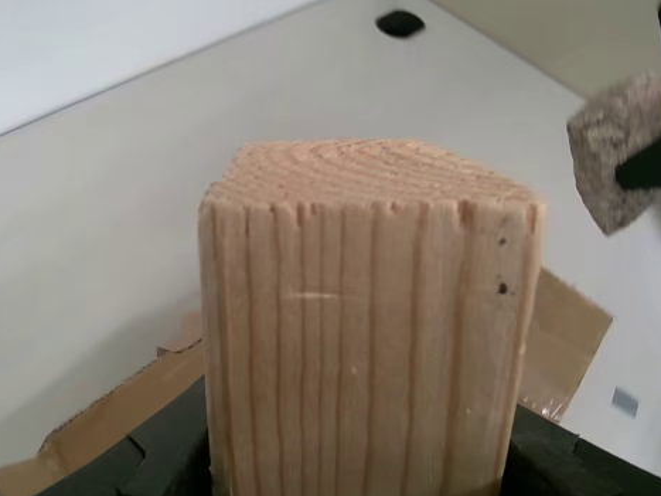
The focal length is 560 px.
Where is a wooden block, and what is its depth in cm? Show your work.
Position in the image: (370, 267)
Edges: (208, 388), (515, 388)
Size in pixels = 515 − 208 = 307 px
Physical size ≈ 3.4 cm
Depth = focal length × physical size / size in pixels = 560 × 3.4 / 307 = 6.2 cm
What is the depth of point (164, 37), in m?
0.633
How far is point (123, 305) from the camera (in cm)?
45.8
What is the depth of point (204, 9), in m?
0.652
